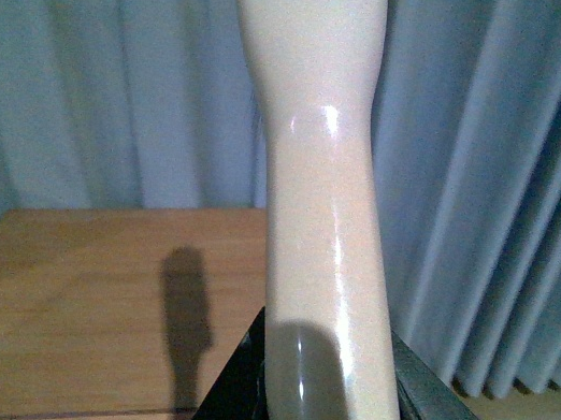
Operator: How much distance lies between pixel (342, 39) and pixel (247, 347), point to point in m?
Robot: 0.068
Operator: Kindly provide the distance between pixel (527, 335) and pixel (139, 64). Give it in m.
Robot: 0.906
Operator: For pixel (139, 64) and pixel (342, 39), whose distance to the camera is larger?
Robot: pixel (139, 64)
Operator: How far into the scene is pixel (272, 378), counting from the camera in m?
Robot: 0.072
